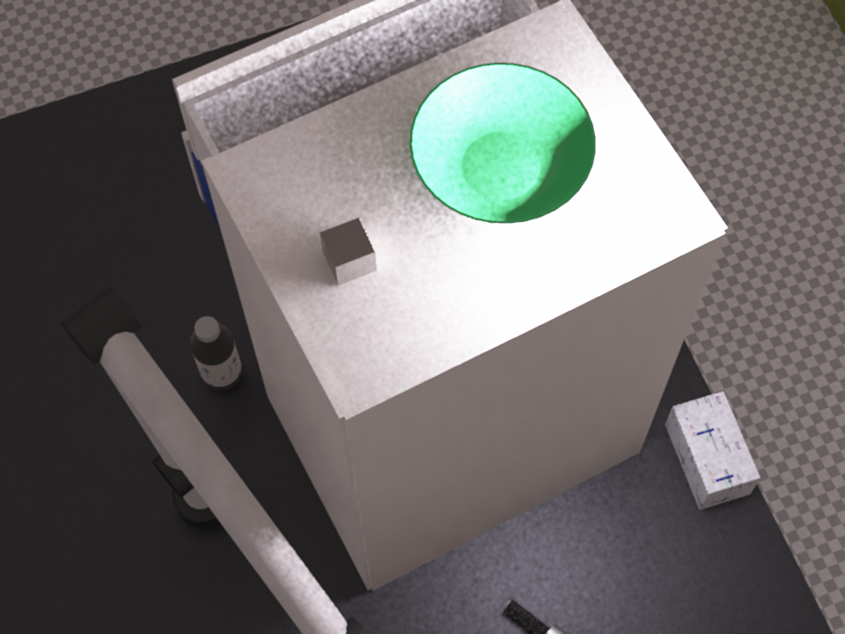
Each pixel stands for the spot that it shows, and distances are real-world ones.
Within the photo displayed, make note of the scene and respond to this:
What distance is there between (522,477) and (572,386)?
0.246m

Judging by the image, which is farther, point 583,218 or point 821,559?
point 821,559

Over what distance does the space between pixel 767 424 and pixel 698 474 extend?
3.698ft

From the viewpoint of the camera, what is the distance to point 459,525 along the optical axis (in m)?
1.797

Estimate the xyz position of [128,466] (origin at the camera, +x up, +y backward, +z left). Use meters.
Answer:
(-0.195, -1.931, 0.384)

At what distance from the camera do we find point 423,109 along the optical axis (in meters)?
1.373

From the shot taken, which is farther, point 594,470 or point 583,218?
point 594,470

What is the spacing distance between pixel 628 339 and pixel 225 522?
0.454 m

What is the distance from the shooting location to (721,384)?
297.0cm

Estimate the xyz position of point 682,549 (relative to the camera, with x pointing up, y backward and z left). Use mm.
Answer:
(-296, -1880, -330)

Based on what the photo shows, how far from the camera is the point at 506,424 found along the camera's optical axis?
1541 mm

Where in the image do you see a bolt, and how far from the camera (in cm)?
[530,619], 182.4 cm

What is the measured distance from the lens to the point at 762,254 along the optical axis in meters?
3.088

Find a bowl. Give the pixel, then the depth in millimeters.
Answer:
(503, 143), 1405 millimeters

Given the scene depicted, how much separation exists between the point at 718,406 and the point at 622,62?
5.111 ft

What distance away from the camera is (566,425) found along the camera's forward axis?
1655 millimetres

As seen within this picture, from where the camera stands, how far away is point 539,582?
6.117 ft

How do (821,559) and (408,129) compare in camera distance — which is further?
(821,559)

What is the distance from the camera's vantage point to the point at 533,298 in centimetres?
134.2
